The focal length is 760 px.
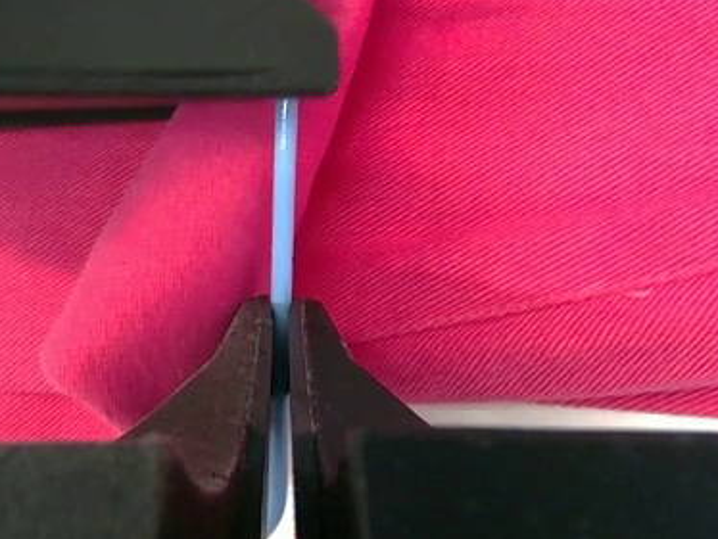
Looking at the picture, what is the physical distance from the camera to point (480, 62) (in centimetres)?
17.6

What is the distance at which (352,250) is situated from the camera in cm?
18.0

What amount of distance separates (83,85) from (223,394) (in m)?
0.046

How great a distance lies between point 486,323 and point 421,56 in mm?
65

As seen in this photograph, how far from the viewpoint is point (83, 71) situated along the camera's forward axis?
10.2cm

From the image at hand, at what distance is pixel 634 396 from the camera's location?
6.80 inches

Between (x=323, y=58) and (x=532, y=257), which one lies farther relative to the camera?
(x=532, y=257)

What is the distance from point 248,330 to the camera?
0.124 meters

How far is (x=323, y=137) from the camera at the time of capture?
0.512 ft

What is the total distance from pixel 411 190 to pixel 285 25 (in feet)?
0.221

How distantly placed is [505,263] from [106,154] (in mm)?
103

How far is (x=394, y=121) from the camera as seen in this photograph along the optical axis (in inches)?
7.11

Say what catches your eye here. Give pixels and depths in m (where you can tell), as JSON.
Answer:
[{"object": "trousers", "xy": [621, 79], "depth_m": 0.169}, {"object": "hanger wire", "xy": [288, 175]}]

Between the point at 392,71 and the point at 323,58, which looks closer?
the point at 323,58

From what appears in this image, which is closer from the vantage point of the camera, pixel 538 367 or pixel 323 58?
pixel 323 58

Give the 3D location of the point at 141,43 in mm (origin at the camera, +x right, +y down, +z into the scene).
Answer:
(-32, -34, 107)

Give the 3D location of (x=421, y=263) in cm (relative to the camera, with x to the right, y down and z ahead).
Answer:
(1.4, -0.2, 17.5)

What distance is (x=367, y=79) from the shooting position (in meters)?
0.185
